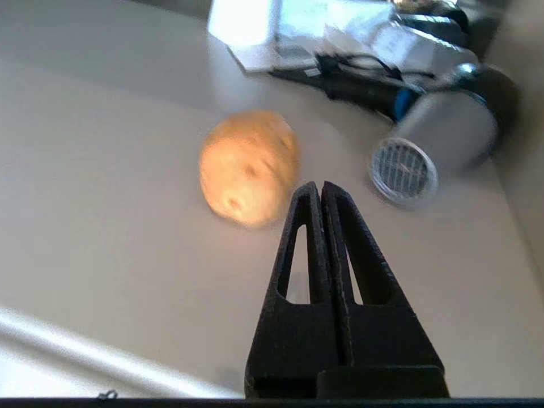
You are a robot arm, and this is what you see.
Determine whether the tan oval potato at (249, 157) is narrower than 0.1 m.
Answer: Yep
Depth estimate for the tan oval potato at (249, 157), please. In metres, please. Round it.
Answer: About 0.21 m from the camera.
